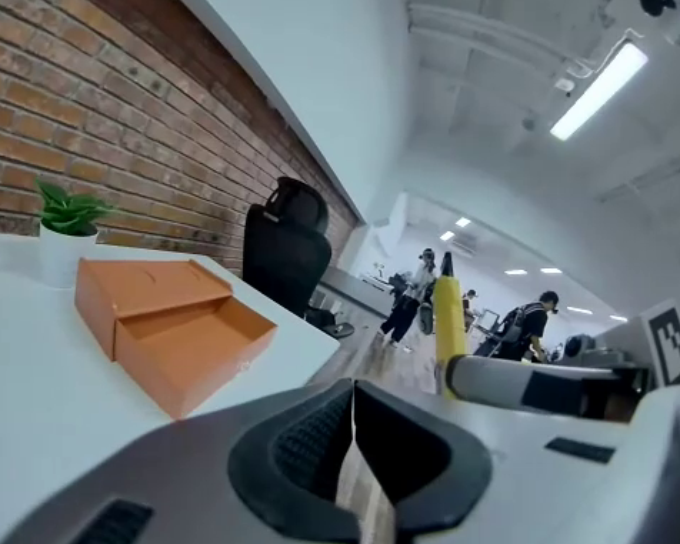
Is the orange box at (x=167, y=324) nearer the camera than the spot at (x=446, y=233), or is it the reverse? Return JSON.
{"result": "orange box at (x=167, y=324)"}

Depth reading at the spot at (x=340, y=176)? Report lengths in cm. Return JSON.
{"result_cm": 150}

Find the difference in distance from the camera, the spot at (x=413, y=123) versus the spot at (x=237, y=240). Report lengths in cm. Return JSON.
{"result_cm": 143}

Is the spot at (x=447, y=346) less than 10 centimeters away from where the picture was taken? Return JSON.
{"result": false}

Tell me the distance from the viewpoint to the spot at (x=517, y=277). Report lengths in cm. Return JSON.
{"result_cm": 366}

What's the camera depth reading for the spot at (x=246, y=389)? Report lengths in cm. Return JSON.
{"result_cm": 29}

